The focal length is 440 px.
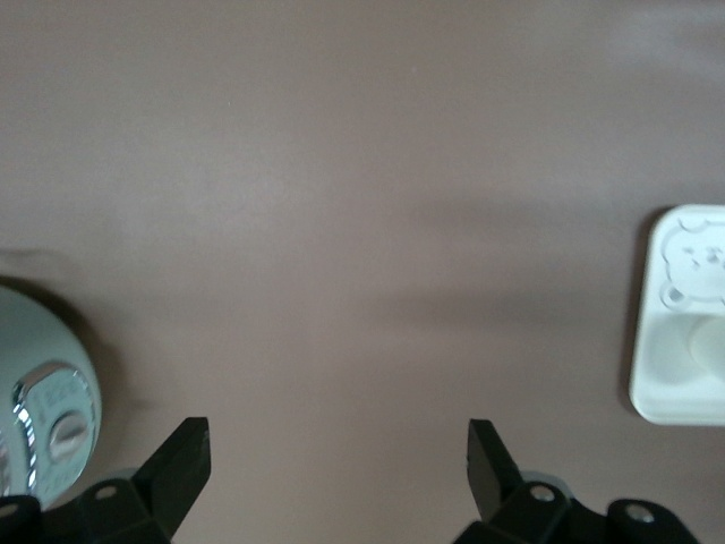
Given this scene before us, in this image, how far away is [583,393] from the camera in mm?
458

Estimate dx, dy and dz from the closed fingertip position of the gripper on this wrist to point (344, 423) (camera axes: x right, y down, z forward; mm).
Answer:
(-12, 92, 300)

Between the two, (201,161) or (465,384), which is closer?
(201,161)

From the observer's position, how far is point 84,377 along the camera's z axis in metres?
0.408

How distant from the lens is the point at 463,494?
0.477 m

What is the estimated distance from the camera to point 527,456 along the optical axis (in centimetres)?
46.9

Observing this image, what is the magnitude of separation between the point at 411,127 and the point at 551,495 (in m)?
0.369

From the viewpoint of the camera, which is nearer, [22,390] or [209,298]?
[22,390]

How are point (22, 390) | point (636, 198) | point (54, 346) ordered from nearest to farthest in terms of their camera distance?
point (22, 390) → point (54, 346) → point (636, 198)

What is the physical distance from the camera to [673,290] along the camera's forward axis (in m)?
0.437

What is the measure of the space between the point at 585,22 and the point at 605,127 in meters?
0.097

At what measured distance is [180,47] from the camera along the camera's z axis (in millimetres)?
406

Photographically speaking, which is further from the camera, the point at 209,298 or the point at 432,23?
the point at 209,298

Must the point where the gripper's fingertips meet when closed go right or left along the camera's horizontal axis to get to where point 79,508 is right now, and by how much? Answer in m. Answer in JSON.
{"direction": "left", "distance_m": 0.055}

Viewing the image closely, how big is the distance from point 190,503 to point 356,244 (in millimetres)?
319

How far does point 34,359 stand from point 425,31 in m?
0.452

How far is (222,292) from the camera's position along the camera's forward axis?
442 mm

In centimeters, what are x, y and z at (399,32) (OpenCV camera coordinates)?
(3.1, -22.6, 40.4)

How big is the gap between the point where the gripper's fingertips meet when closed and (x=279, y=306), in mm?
292

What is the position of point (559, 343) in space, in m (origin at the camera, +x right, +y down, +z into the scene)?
(0.198, 0.069, 0.450)

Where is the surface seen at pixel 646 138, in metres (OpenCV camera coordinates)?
(0.269, -0.133, 0.418)

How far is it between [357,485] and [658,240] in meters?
0.399

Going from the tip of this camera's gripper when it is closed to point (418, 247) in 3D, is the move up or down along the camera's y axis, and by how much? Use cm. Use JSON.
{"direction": "up", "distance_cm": 9.1}

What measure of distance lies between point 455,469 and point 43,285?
0.470m

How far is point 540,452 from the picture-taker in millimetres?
469

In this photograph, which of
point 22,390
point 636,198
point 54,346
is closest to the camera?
point 22,390

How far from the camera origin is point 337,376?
45.6 cm
